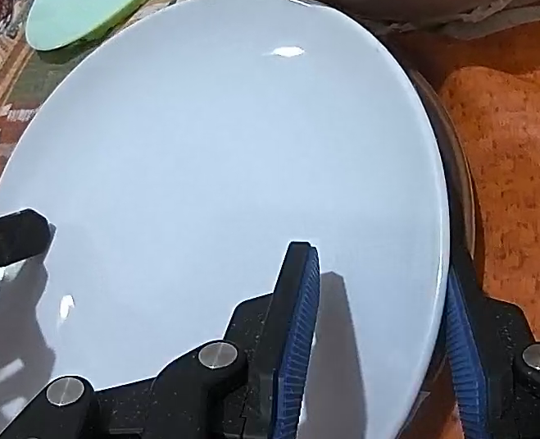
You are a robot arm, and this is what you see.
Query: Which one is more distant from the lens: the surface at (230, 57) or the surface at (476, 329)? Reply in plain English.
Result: The farther one is the surface at (230, 57).
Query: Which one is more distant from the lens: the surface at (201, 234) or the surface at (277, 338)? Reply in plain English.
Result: The farther one is the surface at (201, 234).
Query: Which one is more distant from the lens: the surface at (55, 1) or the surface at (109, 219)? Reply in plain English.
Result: The farther one is the surface at (55, 1).
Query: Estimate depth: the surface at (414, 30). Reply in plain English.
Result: It's 17.0 centimeters away.
